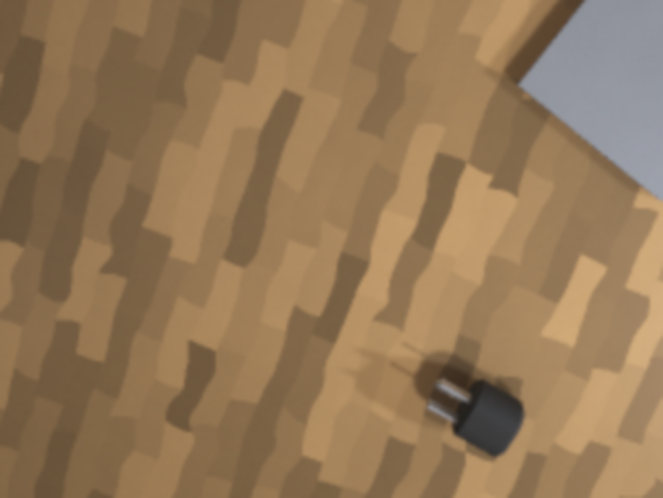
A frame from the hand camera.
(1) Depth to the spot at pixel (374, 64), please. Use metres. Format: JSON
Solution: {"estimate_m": 0.299}
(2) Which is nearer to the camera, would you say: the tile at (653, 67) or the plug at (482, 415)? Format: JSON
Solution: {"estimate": "tile"}
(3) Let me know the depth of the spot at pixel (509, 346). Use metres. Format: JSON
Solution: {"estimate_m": 0.316}
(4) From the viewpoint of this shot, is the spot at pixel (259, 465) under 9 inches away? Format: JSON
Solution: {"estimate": false}
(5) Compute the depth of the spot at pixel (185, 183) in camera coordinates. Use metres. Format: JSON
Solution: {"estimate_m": 0.339}
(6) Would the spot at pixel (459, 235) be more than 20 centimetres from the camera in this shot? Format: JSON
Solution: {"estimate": true}
